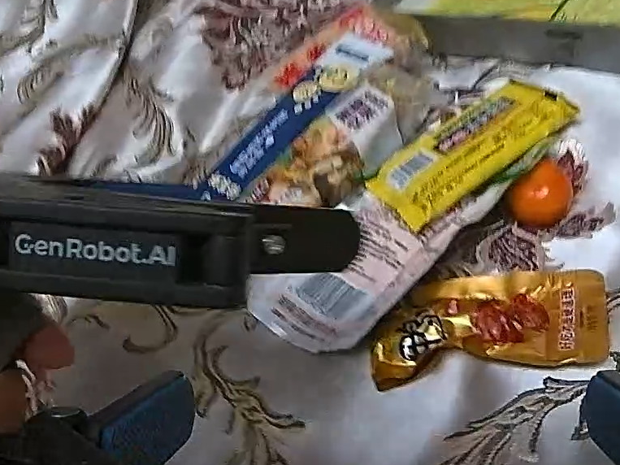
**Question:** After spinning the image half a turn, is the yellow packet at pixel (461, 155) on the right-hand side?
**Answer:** no

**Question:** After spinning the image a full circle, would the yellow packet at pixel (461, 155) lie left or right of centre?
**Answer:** right

